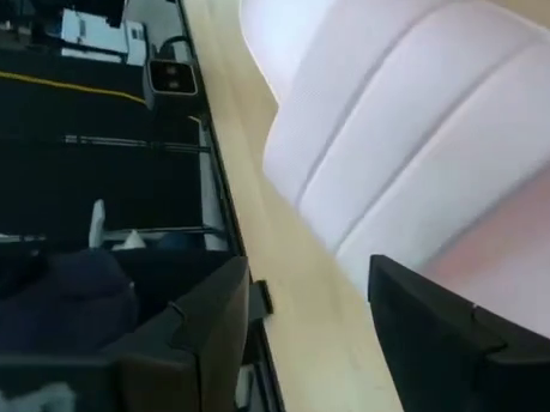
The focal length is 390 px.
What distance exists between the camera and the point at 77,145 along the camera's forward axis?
2248 millimetres

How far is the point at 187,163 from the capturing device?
8.097ft

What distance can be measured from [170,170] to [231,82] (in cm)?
218.7

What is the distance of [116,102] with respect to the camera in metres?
2.359

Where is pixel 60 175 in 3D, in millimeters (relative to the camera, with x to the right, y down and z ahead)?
(-1220, -174, 2192)

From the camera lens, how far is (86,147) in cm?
226.4

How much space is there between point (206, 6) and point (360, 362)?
343 mm

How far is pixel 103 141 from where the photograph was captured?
2303 mm

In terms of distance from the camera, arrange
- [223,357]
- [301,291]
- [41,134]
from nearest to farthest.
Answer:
[223,357], [301,291], [41,134]

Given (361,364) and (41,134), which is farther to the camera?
(41,134)

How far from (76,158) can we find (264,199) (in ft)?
7.493

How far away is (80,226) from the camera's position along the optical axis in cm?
218.8

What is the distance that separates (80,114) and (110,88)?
9.63 inches

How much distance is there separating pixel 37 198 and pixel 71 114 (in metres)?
0.525

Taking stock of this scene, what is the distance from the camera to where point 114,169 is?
2299 millimetres

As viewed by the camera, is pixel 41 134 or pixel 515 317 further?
pixel 41 134

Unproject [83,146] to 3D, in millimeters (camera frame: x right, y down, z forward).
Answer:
(-1121, -347, 2257)

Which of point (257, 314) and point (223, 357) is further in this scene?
point (257, 314)

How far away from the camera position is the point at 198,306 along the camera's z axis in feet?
0.240

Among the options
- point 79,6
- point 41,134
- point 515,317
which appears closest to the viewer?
point 515,317

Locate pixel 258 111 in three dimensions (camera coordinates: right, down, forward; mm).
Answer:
(-12, -69, 284)

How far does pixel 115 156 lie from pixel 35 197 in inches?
19.14

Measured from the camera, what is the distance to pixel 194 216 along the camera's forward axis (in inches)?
95.63
